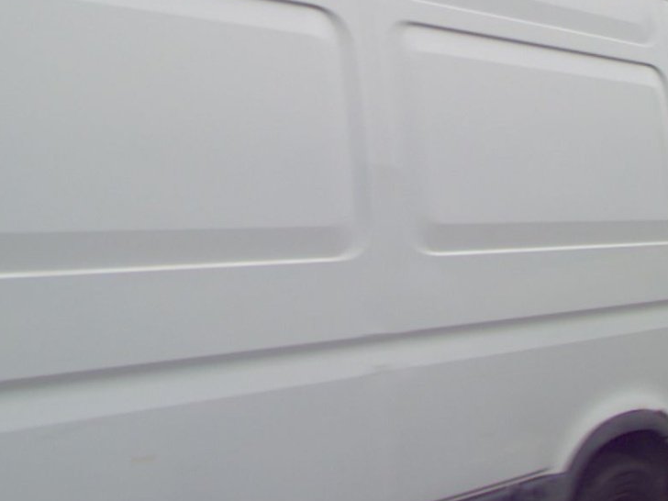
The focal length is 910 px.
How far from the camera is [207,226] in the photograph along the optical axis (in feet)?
6.96

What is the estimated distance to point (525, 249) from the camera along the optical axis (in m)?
2.87

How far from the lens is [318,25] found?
2.44m

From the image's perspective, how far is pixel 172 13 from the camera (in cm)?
217

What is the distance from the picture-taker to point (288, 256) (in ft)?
7.36

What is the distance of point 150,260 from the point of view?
6.67 feet

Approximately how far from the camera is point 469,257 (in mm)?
2706

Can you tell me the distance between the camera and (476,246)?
2.71m
